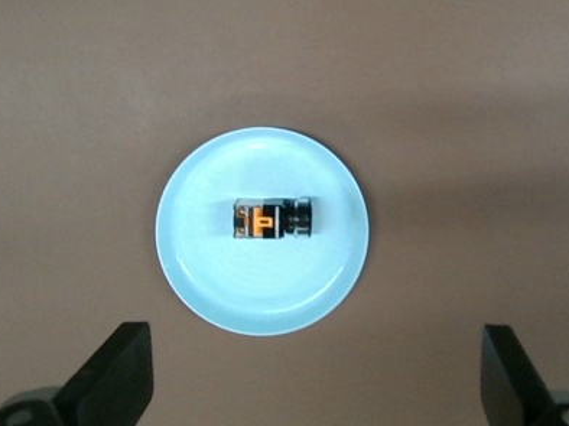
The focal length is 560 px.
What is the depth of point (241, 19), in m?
0.497
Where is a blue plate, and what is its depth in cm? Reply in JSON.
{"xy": [250, 288], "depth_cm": 50.8}
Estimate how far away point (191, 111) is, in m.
0.499
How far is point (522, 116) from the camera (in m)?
0.519
